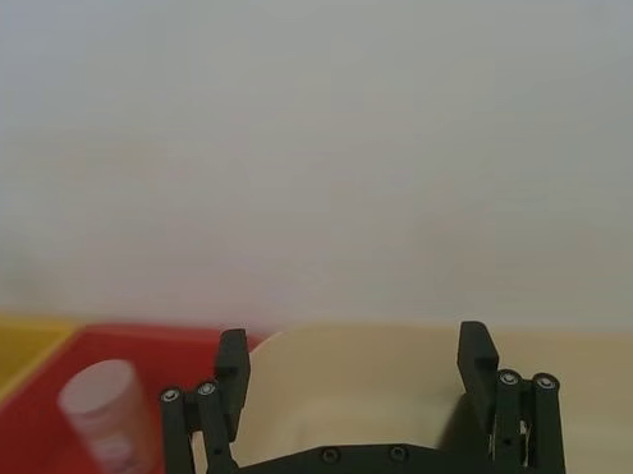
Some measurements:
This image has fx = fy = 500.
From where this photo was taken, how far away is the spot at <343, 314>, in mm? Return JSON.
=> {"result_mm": 390}
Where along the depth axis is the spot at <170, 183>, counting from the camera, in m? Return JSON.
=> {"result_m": 0.376}
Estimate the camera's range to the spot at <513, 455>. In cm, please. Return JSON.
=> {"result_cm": 12.8}
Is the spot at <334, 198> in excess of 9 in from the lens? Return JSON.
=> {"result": true}
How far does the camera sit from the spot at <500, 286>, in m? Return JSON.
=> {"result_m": 0.327}
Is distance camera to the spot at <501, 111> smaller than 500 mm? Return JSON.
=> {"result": true}
